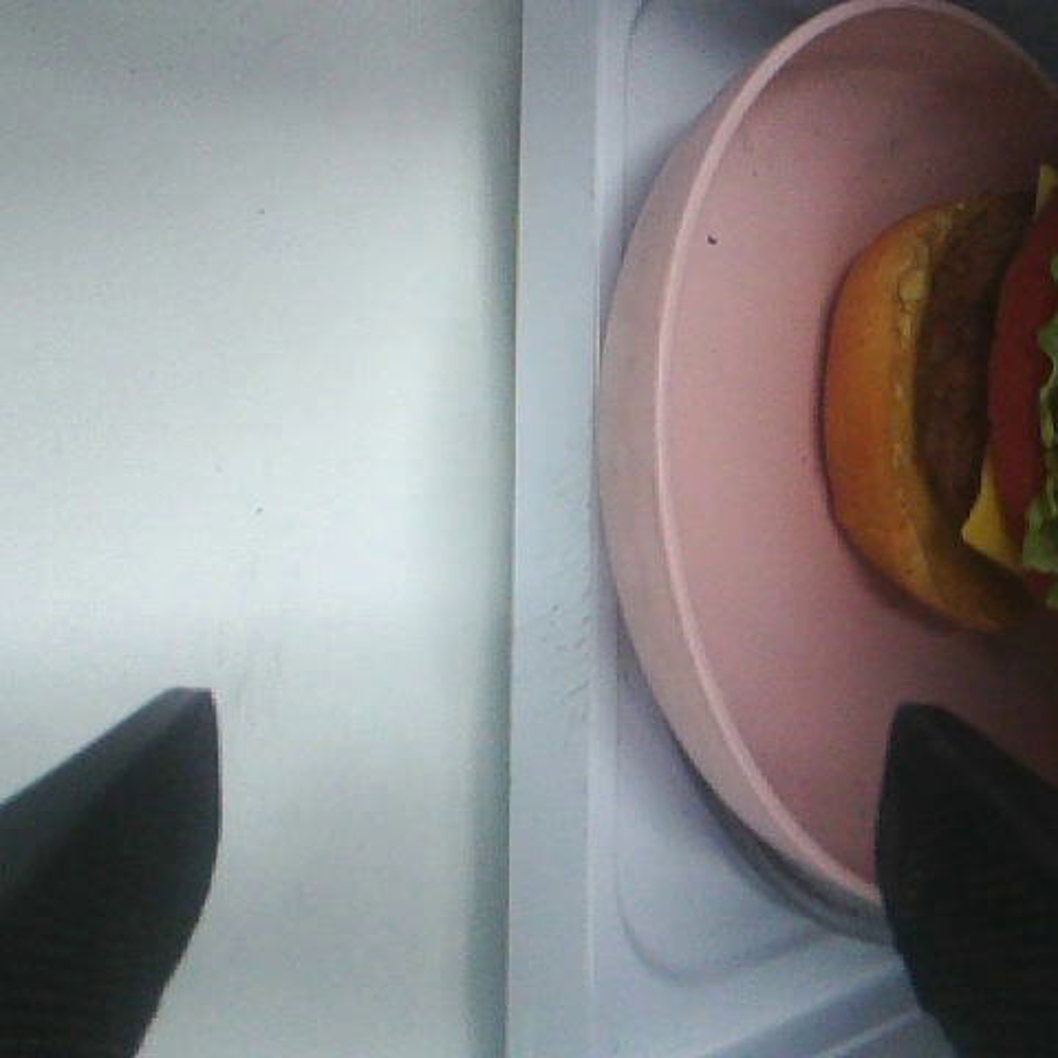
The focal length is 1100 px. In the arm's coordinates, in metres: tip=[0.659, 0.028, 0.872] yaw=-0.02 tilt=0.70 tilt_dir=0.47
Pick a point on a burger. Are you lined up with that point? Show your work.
Burger: pixel (1050, 422)
Going straight down, the gripper lands at: (170, 614)
Offset right in the image ≈ 0.144 m
Offset up in the image ≈ 0.040 m
Image right, in the arm's axes = (cos(yaw), sin(yaw)) = (cos(-0.02), sin(-0.02)) = (1.000, -0.020)
Image up, in the arm's axes = (-sin(yaw), cos(yaw)) = (0.020, 1.000)
Move = offset right × image right + offset up × image up = 0.144 × (1.000, -0.020) + 0.040 × (0.020, 1.000) = (0.145, 0.037) m
Goal = tip + move = (0.659, 0.028) + (0.145, 0.037) = (0.804, 0.065) m
Distance to move = √(0.145² + 0.037²) = 0.150 m
Lined up (within 0.02 m)? 0.150 ≥ 0.02, so no
